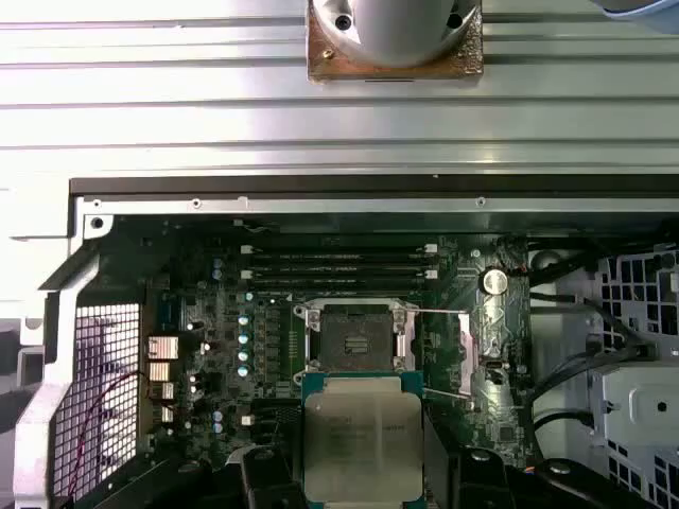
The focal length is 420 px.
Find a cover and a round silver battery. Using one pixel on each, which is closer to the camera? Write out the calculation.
Cover: pixel (467, 355), depth ~ 29.4 cm
Round silver battery: pixel (494, 279), depth ~ 34.3 cm
Compare the depths: 29.4 < 34.3
Closer to the camera: cover
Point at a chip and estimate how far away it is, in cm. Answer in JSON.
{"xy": [361, 439], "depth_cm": 15.3}
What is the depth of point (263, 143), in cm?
37.8
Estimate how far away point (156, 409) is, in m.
0.328
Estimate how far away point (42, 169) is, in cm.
37.7
